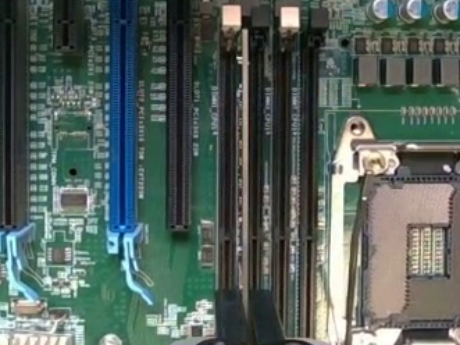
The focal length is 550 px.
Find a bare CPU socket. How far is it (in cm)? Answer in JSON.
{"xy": [428, 242], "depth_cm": 20.9}
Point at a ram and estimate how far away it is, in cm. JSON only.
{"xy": [245, 167], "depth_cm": 20.1}
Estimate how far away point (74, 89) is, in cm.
20.5
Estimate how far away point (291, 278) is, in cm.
20.7
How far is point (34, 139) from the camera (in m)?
0.20
